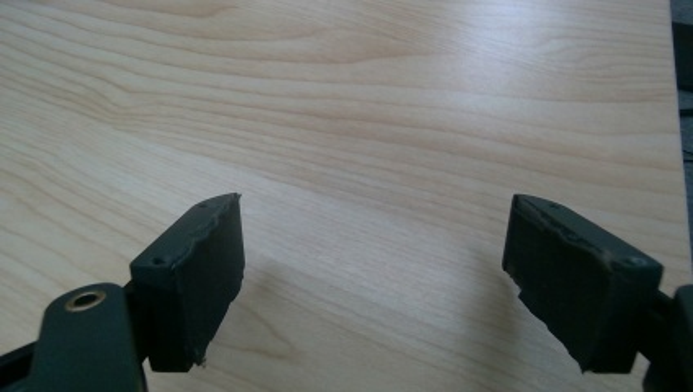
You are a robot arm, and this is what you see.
The scene depth at pixel (x=278, y=93) is 147 millimetres.
Pixel (x=159, y=84) lies at roughly 152 millimetres from the camera.
Relative to the camera, pixel (x=67, y=110) sits at a depth of 147 millimetres.
Pixel (x=228, y=74) lies at roughly 154 millimetres from the camera.
Looking at pixel (x=502, y=157) and pixel (x=66, y=79), the camera sits closer to pixel (x=502, y=157).
From the viewpoint of this photo, pixel (x=116, y=242) is 117 millimetres away.
